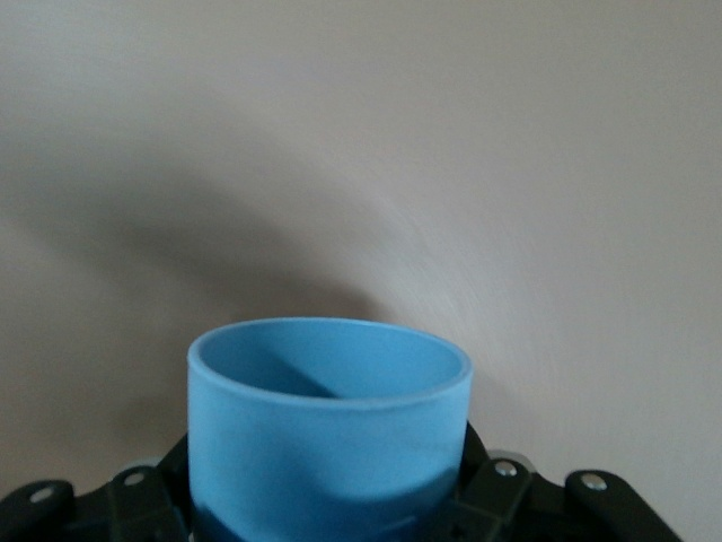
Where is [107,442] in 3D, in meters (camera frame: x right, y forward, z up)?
(-0.104, 0.175, -0.068)

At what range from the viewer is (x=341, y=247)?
180 mm

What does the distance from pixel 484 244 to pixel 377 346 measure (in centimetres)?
6.9

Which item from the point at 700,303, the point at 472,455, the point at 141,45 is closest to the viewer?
the point at 472,455

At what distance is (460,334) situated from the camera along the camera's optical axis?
18.5cm

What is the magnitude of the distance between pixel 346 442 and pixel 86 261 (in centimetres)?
14.1

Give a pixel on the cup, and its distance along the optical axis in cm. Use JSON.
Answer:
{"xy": [328, 434], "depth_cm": 8.8}

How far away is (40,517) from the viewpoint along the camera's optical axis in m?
0.09

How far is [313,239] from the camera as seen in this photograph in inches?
7.03

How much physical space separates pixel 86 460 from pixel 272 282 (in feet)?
0.34

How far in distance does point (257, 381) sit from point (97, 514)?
5.3 cm

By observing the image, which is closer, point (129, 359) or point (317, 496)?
point (317, 496)

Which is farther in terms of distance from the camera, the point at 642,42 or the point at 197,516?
the point at 642,42

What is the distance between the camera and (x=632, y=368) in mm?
193

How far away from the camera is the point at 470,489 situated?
103 millimetres

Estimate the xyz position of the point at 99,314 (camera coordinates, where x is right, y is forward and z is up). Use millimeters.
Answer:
(-105, 173, -17)

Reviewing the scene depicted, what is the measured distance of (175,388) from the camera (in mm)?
176

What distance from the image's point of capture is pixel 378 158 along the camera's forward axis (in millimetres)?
180
